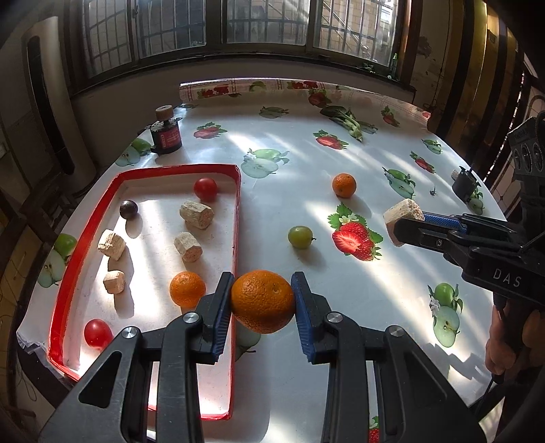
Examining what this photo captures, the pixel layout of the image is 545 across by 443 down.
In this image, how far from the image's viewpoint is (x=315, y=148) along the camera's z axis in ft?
1.278

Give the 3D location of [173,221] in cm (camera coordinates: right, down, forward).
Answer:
(-11.4, -0.3, 25.5)

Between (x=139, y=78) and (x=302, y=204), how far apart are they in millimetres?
1611

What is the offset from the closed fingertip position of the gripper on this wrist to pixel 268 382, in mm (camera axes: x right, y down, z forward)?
(6, 103, 15)

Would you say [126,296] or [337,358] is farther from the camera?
[126,296]

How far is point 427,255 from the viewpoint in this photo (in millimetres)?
231

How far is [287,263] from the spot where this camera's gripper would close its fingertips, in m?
0.100

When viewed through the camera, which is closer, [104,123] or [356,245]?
[356,245]

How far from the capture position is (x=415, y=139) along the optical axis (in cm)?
50.4

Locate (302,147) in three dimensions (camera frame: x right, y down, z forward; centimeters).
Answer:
(8.0, -15.0, 38.8)

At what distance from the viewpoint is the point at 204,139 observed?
40.3 cm

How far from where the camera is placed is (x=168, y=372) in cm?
4.8

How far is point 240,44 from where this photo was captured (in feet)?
3.288

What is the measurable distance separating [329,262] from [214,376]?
0.169 meters

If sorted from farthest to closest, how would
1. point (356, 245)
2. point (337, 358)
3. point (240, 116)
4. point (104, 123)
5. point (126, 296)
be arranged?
point (104, 123), point (240, 116), point (356, 245), point (126, 296), point (337, 358)

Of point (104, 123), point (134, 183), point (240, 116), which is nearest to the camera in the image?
point (134, 183)

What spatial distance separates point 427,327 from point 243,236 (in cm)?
25.4

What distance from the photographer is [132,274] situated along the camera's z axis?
0.202m

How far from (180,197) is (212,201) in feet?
0.162

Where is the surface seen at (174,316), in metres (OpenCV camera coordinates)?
(-0.086, 0.090, 0.178)

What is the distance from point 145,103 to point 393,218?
1.718m

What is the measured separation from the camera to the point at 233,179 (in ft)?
0.979

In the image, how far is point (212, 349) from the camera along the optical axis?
67mm

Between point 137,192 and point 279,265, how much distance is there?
246 millimetres

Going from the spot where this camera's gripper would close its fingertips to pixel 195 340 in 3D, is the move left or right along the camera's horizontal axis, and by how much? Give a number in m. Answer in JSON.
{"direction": "left", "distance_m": 0.026}

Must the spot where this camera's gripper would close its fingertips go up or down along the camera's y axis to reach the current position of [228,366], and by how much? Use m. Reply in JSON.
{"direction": "down", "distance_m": 0.090}

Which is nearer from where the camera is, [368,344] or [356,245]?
[368,344]
